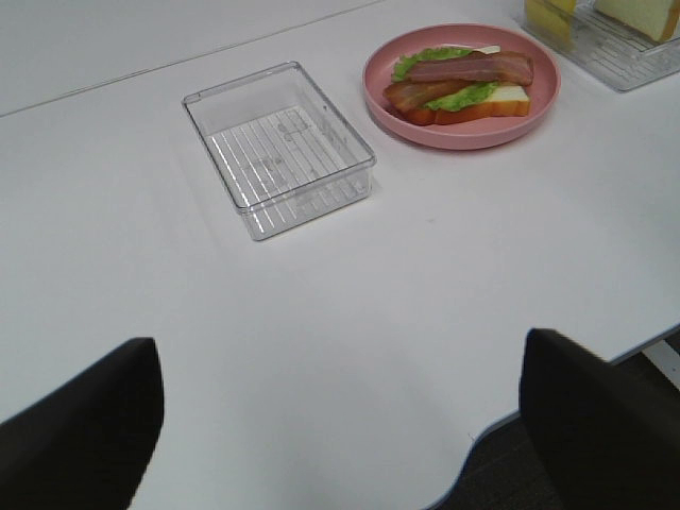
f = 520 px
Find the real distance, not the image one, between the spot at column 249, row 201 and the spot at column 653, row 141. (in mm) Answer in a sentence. The distance from the spot at column 249, row 201 to the spot at column 653, row 141 is 403 mm.
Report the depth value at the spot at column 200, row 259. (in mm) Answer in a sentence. The distance between the lens and the spot at column 200, row 259 is 464 mm.
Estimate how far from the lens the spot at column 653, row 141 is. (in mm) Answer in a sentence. The estimated depth of the spot at column 653, row 141 from the camera is 522 mm.
